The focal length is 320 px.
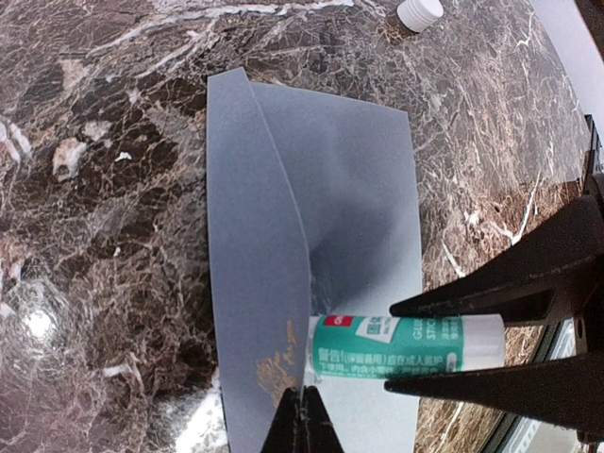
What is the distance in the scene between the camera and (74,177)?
3.94 inches

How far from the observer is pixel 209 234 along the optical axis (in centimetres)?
12.1

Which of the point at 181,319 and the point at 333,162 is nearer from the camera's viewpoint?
the point at 181,319

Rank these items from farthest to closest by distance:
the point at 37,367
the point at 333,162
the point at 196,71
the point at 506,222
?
the point at 506,222 → the point at 333,162 → the point at 196,71 → the point at 37,367

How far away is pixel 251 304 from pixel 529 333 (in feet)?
0.865

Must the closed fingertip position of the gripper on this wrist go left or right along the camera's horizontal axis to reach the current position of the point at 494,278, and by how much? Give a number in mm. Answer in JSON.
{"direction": "right", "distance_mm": 56}

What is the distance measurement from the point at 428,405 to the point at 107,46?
0.254 metres

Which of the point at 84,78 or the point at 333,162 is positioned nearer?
the point at 84,78

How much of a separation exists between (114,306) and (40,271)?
32 mm

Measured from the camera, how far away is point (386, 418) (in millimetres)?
152

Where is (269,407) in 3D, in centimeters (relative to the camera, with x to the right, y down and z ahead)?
(-1.0, 7.4, 11.9)

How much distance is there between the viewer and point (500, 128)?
0.720 feet

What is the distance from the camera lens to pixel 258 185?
0.128m

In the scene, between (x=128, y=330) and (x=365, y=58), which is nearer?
(x=128, y=330)

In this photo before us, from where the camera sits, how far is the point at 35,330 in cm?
9.0

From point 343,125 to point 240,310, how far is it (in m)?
0.097

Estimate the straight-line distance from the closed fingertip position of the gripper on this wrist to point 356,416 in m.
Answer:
0.072

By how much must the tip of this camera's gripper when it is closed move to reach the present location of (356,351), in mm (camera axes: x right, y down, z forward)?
(18, -13, 9)

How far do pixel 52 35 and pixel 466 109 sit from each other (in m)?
0.250

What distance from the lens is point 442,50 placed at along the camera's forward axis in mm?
194

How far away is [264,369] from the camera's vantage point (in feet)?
0.392

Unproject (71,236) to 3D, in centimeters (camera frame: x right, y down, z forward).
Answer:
(-8.1, 0.3, 9.9)

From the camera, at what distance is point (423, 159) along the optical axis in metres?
0.173

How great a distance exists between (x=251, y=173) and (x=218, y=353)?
7.3 cm

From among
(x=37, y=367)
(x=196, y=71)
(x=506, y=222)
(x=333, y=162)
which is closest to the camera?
(x=37, y=367)

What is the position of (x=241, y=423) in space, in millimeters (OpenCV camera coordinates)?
(-22, 82, 118)

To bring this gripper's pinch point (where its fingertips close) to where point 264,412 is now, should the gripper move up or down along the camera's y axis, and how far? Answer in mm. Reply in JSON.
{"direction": "down", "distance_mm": 23}
